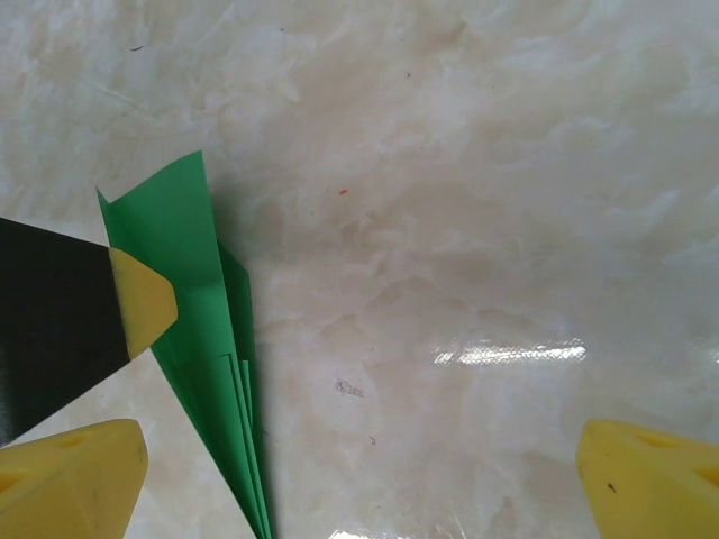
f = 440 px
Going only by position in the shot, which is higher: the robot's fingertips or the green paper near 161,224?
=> The green paper near 161,224 is higher in the shot.
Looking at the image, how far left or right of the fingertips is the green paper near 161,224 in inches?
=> Estimate: 3.7 inches to the left.
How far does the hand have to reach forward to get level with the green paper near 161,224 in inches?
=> That'd be 5.0 inches.
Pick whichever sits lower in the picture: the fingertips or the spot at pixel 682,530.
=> The spot at pixel 682,530 is lower in the picture.
